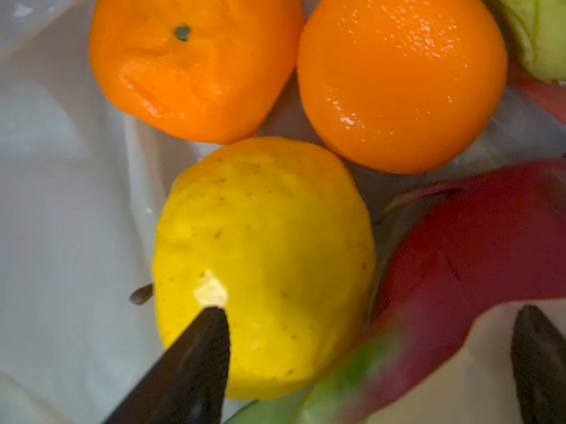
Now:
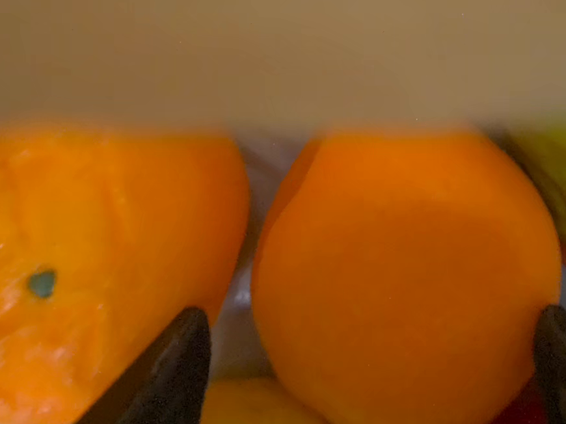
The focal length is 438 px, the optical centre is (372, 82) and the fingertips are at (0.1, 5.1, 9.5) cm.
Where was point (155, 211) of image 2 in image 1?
[248, 6]
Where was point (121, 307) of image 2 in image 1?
[224, 54]
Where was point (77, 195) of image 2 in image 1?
out of view
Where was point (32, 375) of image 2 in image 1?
[169, 86]
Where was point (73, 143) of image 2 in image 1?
out of view
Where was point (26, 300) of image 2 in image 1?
[172, 40]
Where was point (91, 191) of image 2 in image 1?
out of view
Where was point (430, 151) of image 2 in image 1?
out of view
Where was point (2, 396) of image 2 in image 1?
[149, 96]
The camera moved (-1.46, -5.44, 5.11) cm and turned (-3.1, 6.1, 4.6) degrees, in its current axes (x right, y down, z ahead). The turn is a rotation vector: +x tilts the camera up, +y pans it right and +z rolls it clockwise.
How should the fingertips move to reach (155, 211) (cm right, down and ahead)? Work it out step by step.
In image 1: (248, 6)
Lens distortion: small
Without the rotation = (248, 6) rotated by (3.1, -6.1, -4.6) degrees = (187, -9)
Shift in y = -9 - 211 = -220 px
Pixels from centre = -9 - 82 = -91 px
Depth = (focal length × move down - pixels from centre × move ahead) / shift = (438 × (-5.44) - (-91) × 5.11) / (-220) = (-2382.72 - (-465.01)) / (-220) = -1917.71 / (-220) = 8.7 cm
Right of the camera ≈ -4.3 cm
Down from the camera ≈ 2.4 cm
Offset = (right, down, depth) - fingertips = (-4.3, 2.4, 8.7) - (0.1, 5.1, 9.5) = (-4.4, -2.7, -0.8) cm
If I closed now, would that point be between the fingertips? no
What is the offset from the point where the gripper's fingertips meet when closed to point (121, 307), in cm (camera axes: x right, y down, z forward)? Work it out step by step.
In image 1: (224, 54)
Lens distortion: small
Without the rotation = (224, 54) rotated by (3.1, -6.1, -4.6) degrees = (166, 43)
Shift in y = 43 - 307 = -264 px
Pixels from centre = 43 - 82 = -39 px
Depth = (focal length × move down - pixels from centre × move ahead) / shift = (438 × (-5.44) - (-39) × 5.11) / (-264) = (-2382.72 - (-199.29)) / (-264) = -2183.43 / (-264) = 8.3 cm
Right of the camera ≈ -4.7 cm
Down from the camera ≈ 4.0 cm
Offset = (right, down, depth) - fingertips = (-4.7, 4.0, 8.3) - (0.1, 5.1, 9.5) = (-4.8, -1.1, -1.2) cm
If I closed now, would that point be between the fingertips? maybe
